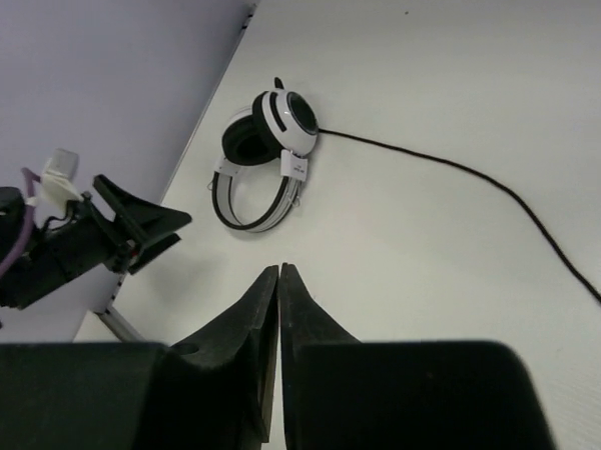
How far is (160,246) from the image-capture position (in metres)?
0.52

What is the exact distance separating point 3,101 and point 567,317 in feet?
2.60

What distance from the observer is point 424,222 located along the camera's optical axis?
42.5 cm

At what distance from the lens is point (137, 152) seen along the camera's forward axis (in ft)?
2.54

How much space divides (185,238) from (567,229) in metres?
0.54

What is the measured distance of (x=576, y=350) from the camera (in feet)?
1.02

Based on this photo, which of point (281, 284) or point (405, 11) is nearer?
point (281, 284)

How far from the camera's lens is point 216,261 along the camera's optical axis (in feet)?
1.97

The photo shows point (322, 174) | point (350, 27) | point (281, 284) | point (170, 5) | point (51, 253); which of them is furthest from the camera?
point (170, 5)

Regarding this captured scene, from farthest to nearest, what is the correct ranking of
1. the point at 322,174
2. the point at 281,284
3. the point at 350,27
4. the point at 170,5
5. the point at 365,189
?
the point at 170,5 > the point at 350,27 > the point at 322,174 > the point at 365,189 > the point at 281,284

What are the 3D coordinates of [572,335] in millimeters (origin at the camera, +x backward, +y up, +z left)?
(-316, -88, -217)

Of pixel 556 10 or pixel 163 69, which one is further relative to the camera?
pixel 163 69

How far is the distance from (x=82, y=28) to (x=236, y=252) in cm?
47.0

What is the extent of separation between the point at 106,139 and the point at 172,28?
0.823ft

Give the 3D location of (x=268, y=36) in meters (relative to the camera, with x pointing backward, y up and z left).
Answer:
(-0.743, 0.358, 0.060)

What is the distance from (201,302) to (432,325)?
1.130 feet

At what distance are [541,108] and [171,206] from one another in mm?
595

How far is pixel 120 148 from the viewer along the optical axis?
29.56 inches

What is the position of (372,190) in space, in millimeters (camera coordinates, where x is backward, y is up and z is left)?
(-479, 42, -86)

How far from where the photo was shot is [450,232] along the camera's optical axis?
0.40m

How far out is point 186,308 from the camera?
1.989ft

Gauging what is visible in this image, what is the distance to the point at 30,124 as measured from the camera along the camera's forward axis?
2.110ft

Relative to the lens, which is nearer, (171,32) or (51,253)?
(51,253)
